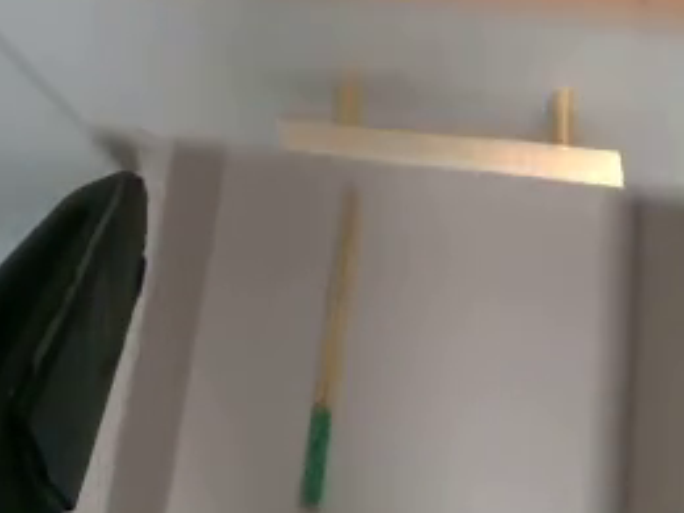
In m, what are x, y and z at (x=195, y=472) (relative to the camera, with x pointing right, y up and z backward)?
(-0.097, -0.145, -0.596)

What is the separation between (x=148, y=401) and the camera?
544 millimetres

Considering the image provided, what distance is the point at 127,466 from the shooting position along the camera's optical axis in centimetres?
53.3

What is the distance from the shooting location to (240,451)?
0.593 m

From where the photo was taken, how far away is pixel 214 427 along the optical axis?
59.6cm

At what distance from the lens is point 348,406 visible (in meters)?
0.585

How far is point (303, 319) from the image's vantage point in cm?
59.2

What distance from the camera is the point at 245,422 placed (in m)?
0.593

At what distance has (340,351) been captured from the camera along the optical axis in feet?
1.928

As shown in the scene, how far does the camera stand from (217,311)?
0.599 meters
